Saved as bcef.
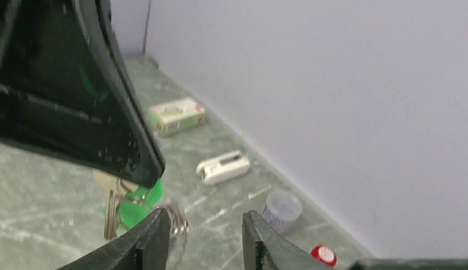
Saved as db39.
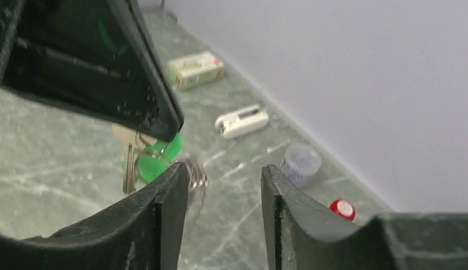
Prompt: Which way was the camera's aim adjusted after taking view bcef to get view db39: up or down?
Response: down

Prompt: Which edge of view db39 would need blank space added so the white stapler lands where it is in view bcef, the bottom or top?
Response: top

